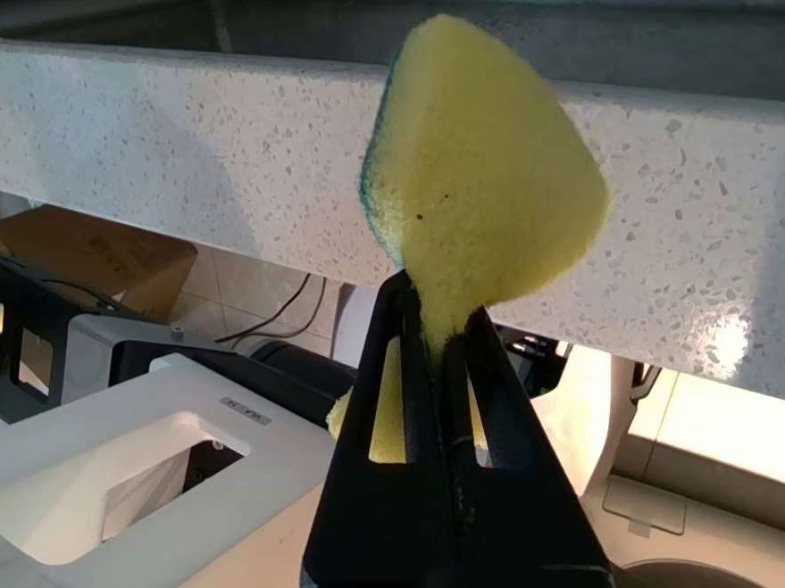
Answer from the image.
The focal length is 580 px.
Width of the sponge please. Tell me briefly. Close to 0.054 m.
